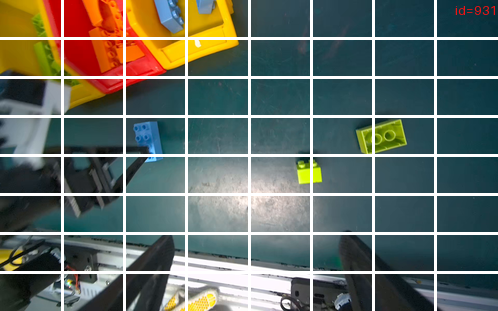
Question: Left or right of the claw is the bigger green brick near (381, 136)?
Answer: Right, I think.

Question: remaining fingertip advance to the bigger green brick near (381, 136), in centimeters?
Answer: 14.7 cm along the approach axis.

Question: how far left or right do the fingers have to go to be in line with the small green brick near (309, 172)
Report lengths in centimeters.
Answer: Best guess: 8.6 cm to the right.

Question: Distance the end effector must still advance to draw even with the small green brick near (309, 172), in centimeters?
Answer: 13.9 cm in the pointing direction.

